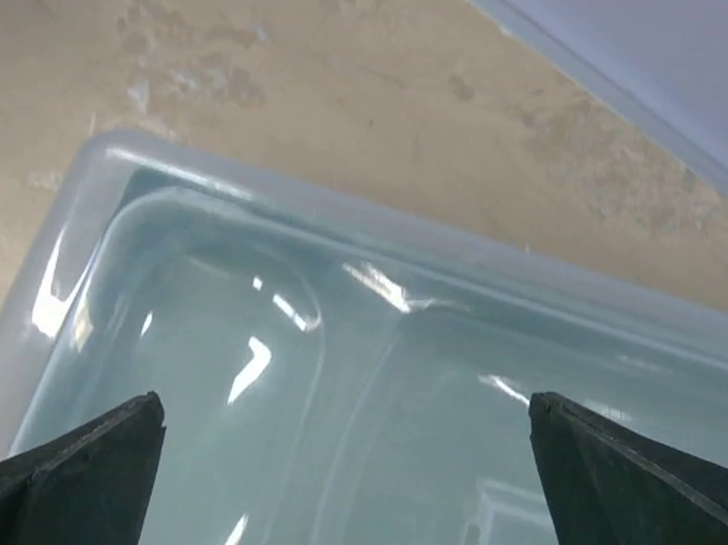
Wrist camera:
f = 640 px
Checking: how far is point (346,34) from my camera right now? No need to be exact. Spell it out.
forty-nine centimetres

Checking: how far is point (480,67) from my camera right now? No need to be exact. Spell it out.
fifty centimetres

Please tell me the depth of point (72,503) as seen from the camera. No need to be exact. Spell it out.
ten centimetres

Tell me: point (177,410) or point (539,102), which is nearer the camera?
point (177,410)

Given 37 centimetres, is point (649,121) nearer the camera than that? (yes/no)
no

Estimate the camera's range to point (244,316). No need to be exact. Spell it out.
forty-one centimetres

